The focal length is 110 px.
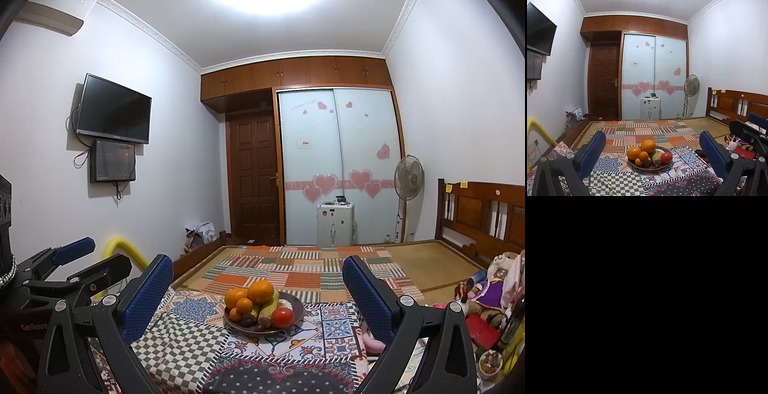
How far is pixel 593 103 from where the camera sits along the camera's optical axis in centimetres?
278.0

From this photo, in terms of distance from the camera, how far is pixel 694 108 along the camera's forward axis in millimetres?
2277

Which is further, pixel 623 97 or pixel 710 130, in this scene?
pixel 623 97

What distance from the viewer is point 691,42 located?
89.51 inches

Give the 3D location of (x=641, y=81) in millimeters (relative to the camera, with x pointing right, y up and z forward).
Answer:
(-125, 359, 2361)

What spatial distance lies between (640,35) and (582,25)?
57.02 inches

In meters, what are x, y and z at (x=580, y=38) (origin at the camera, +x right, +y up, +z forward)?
(-1.585, 1.393, 2.054)

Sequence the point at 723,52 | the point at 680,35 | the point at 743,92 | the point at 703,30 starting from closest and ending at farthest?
the point at 743,92 < the point at 723,52 < the point at 703,30 < the point at 680,35

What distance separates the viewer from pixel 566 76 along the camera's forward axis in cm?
164.8

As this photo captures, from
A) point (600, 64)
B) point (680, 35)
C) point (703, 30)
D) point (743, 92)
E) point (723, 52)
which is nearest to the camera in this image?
point (743, 92)

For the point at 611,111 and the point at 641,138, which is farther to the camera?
the point at 611,111

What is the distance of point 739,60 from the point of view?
1088 mm

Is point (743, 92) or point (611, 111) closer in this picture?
point (743, 92)

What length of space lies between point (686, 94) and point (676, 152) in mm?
1637

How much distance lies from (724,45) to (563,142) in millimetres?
2275

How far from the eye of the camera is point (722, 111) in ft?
4.684

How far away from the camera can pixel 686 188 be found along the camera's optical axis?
0.876 ft

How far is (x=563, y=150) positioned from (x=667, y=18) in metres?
3.017

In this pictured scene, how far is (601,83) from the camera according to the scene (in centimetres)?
276.2

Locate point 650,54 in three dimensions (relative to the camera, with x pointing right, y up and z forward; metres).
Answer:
(0.065, 0.939, 2.326)

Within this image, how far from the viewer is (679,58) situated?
7.978 feet

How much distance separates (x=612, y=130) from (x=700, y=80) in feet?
5.994

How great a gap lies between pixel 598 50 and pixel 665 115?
239.1 cm
